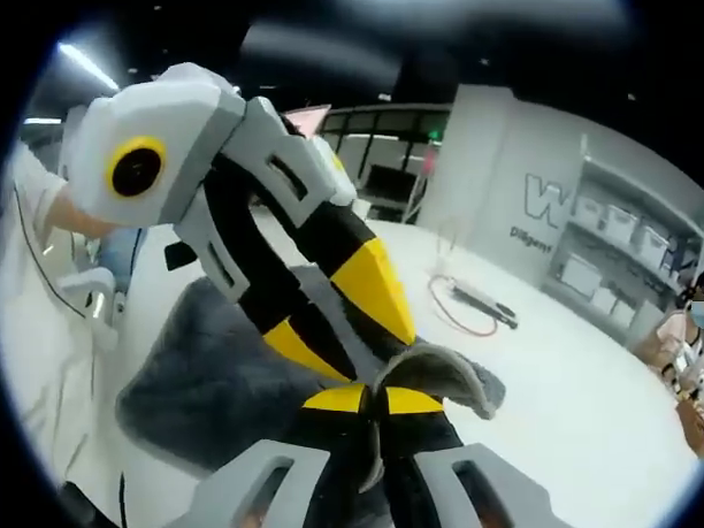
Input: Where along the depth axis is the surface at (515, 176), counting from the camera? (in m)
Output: 2.053 m.
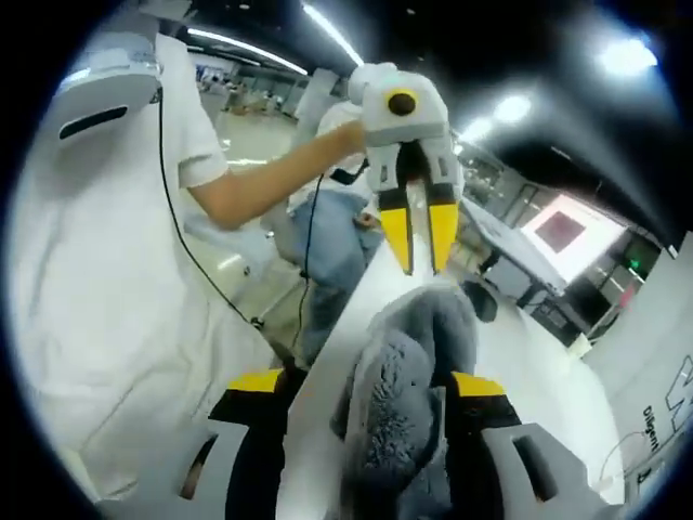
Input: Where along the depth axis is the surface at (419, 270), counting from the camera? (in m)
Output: 0.396 m.
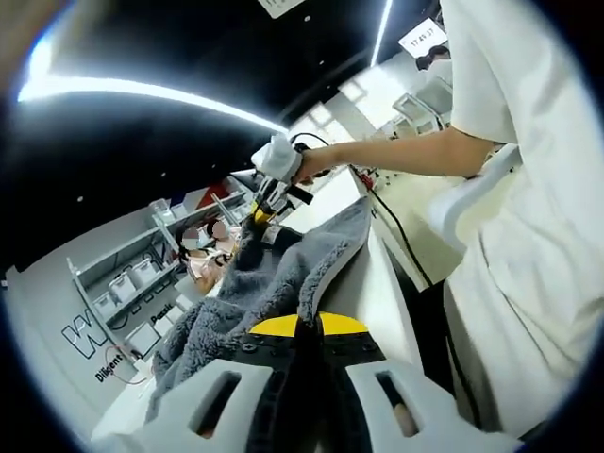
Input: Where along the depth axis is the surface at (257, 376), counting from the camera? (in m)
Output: 0.051 m.
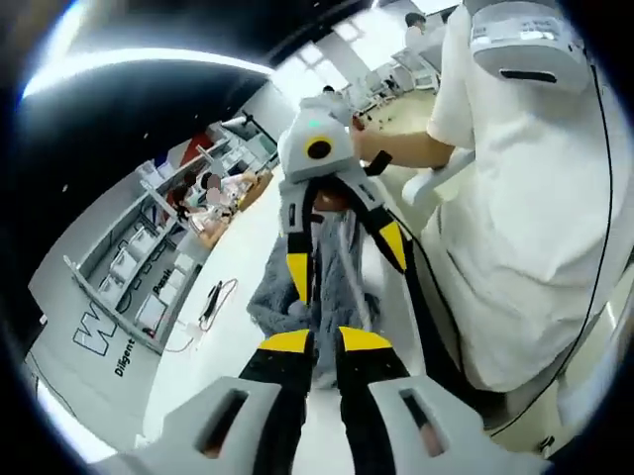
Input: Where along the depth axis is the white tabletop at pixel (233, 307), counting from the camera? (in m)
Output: 0.389 m.
